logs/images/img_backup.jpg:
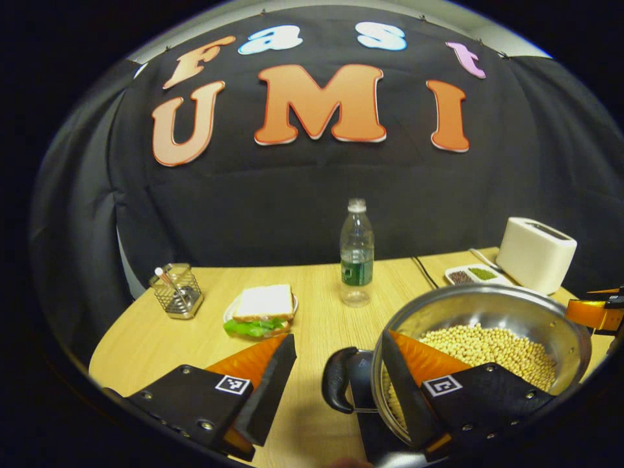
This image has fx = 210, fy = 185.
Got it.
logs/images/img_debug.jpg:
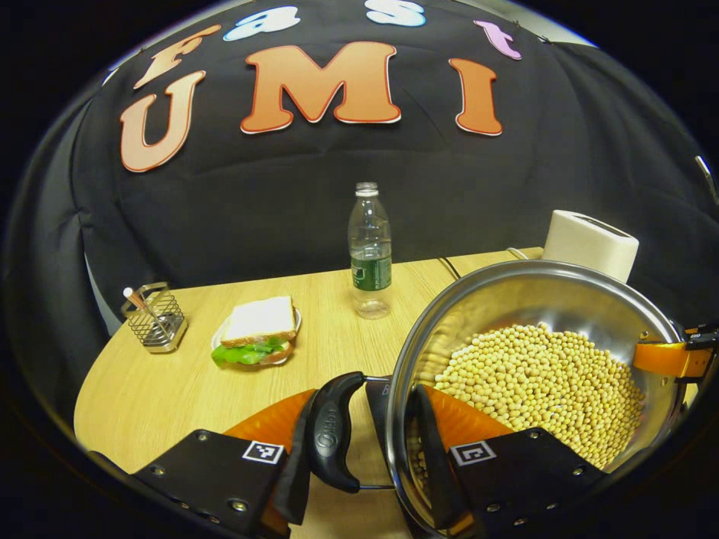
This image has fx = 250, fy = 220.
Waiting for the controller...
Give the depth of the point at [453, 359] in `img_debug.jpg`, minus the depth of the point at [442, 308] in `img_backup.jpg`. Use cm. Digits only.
-5.1
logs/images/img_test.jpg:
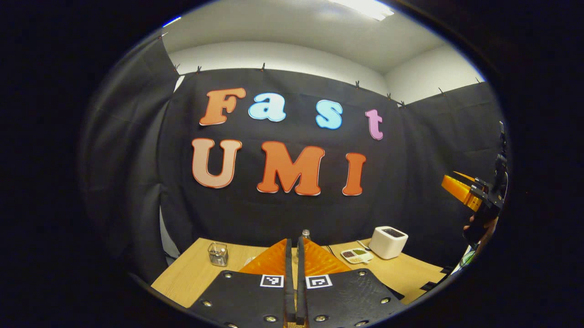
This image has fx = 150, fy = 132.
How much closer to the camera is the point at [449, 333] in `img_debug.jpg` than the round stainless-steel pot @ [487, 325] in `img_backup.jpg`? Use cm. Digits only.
2.6
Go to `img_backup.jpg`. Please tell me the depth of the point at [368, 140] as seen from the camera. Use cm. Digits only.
49.0
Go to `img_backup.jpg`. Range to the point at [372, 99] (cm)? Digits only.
43.7
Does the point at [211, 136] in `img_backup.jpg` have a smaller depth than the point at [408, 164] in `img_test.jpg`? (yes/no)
yes
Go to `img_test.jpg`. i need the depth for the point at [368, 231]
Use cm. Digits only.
65.1
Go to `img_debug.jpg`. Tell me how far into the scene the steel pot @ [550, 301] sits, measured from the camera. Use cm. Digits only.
19.0
